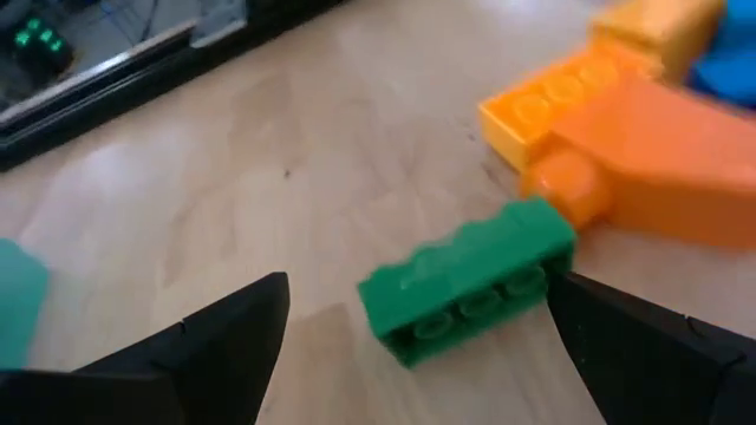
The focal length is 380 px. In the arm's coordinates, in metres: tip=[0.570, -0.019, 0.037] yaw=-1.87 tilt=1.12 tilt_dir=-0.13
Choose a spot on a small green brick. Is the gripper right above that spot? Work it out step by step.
Small green brick: pixel (466, 294)
Going straight down, the gripper lands at: (420, 290)
Gap right in the image ≈ 0.012 m
Gap up in the image ≈ -0.002 m
Image right, in the arm's axes = (cos(yaw), sin(yaw)) = (cos(-1.87), sin(-1.87)) = (-0.295, -0.956)
Image up, in the arm's axes = (-sin(yaw), cos(yaw)) = (0.956, -0.295)
Move = gap right × image right + gap up × image up = 0.012 × (-0.295, -0.956) + (-0.002) × (0.956, -0.295) = (-0.005, -0.011) m
New position = tip + move = (0.570, -0.019) + (-0.005, -0.011) = (0.565, -0.030) m
Length of the move = √((-0.005)² + (-0.011)²) = 0.012 m
Lined up (within 0.02 m)? 0.012 < 0.02, so yes
